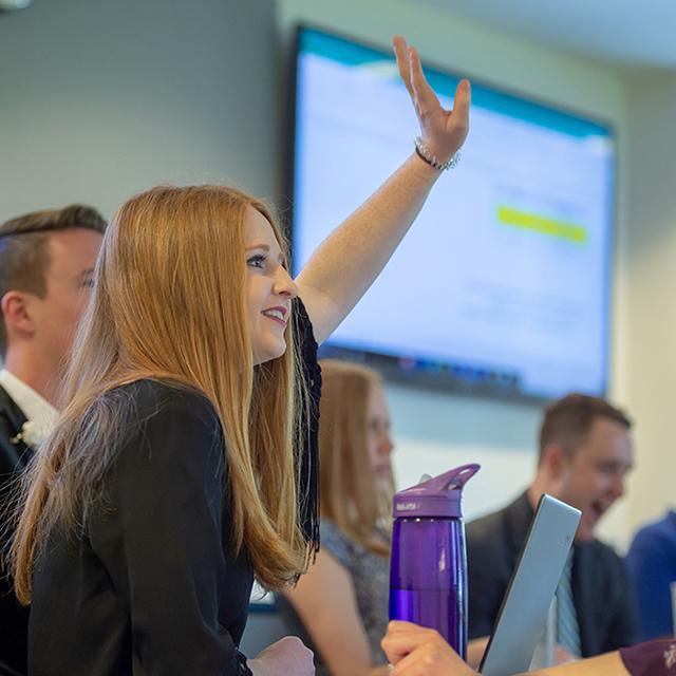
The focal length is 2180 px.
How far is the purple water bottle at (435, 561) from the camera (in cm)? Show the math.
Edge pixels: (476, 463), (461, 658)
Physical size ≈ 20.0 cm
Size in pixels = √((476 - 461)² + (658 - 463)²) = 196 px
Distance = focal length · physical size / size in pixels = 2180 · 20.0 / 196 = 222.4 cm
